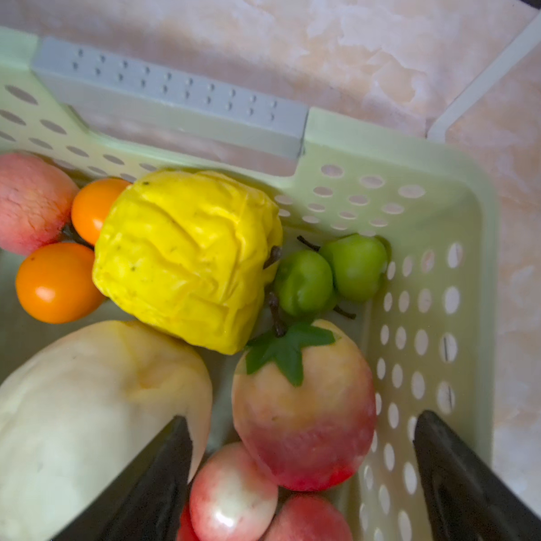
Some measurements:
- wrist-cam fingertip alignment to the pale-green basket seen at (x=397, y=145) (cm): right: 3.2, then up: 7.4
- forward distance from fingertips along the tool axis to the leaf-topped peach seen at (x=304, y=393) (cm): 1.6
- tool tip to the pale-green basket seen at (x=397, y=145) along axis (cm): 3.9
